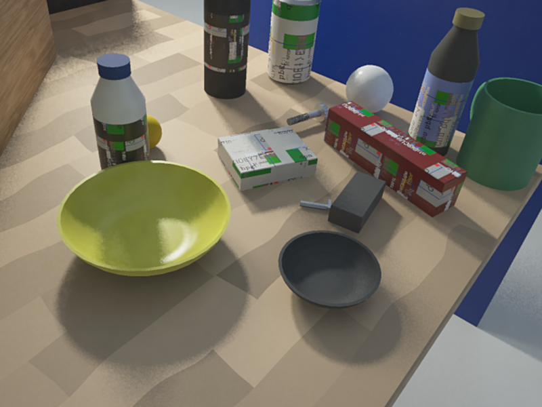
Query: how far away is the bowl located at [329, 269] from the camera in this shot
Report lengths in millimetres.
Result: 466 mm
Query: Please compare the box located at [266, 157] and the bottle located at [119, 113] and say which is nearer to the camera.
Result: The bottle
Query: Say which is nearer to the lens: the hex key located at [317, 205] or pixel [342, 53].
Result: The hex key located at [317, 205]
Query: Can you measure the bottle located at [119, 113] to the box located at [266, 157]? Report lengths in millimetres.
Result: 163 mm
Query: For pixel [352, 178] and pixel [38, 88], which is farther from the camera?
Result: Pixel [38, 88]
Query: How far off is pixel [486, 186] from whoever took this picture? Report lengths in millimetres.
Result: 595 mm
Query: How far does the camera sit from pixel [58, 189]? Report lengths in millimetres.
Result: 527 mm
